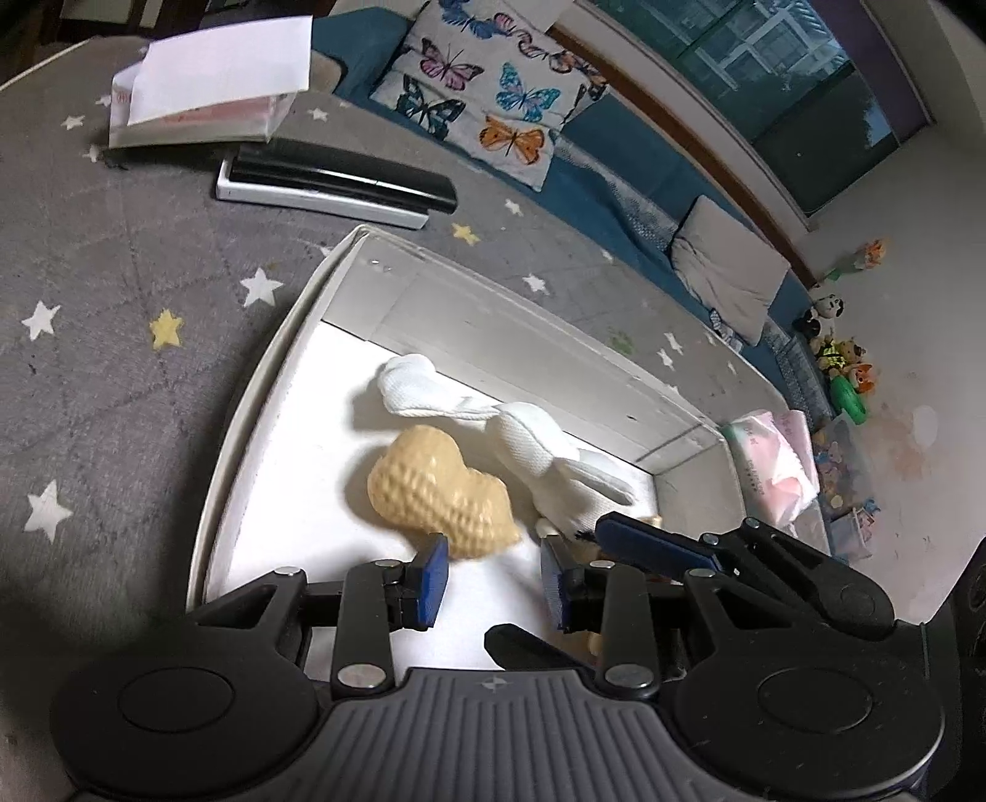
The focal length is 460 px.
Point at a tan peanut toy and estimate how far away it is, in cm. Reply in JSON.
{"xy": [423, 485], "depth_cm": 18.4}
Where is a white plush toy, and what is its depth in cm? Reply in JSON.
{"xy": [577, 485], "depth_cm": 22.3}
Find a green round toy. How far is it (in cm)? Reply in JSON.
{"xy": [847, 399], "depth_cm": 170.2}
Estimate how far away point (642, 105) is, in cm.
159.9
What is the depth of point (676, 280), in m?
1.67
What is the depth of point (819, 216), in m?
2.21
